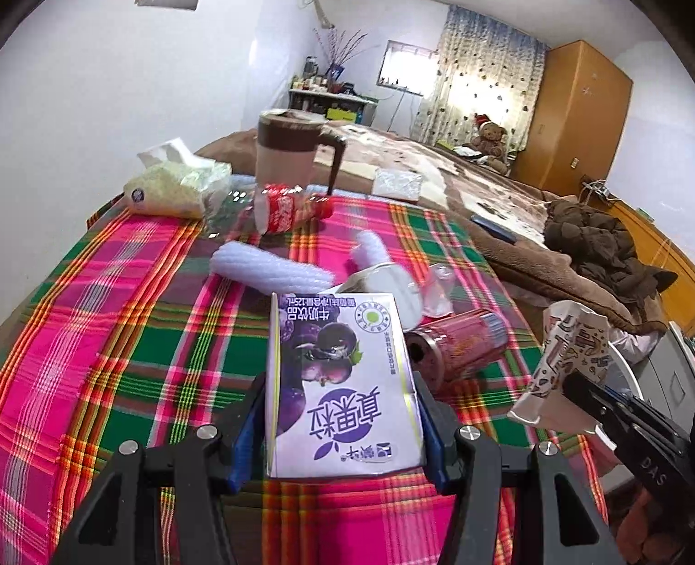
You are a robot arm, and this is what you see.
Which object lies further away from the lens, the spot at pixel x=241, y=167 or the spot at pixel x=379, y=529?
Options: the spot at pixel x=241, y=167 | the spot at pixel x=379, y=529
the spot at pixel x=241, y=167
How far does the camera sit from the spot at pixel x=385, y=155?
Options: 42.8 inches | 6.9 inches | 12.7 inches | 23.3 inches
42.8 inches
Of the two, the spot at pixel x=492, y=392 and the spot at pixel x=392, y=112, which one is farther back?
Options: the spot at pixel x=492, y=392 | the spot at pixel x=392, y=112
the spot at pixel x=392, y=112
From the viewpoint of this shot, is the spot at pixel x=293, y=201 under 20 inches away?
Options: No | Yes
Yes
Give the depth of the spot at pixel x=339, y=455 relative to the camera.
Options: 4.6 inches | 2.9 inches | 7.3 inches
2.9 inches
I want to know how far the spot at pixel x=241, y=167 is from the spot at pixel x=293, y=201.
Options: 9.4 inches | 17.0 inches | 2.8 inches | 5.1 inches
17.0 inches
